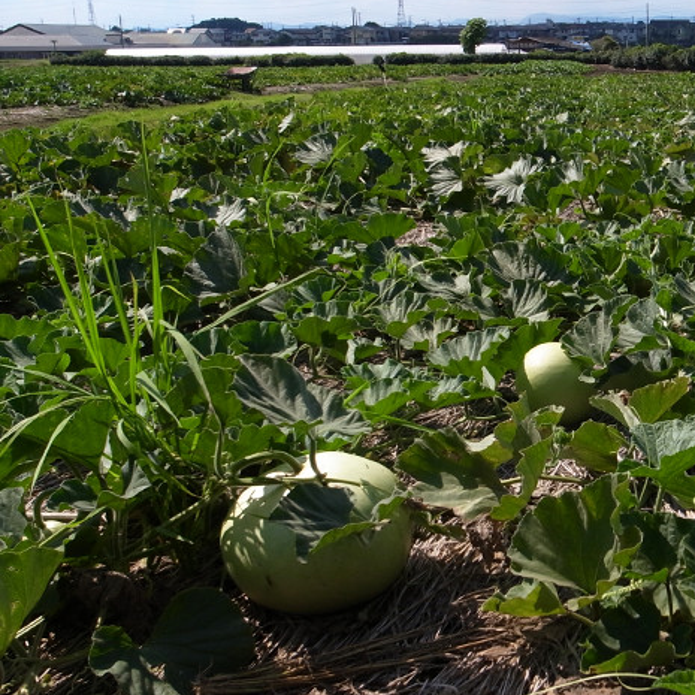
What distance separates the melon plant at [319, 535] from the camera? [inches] 77.0
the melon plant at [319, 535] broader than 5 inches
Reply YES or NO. YES
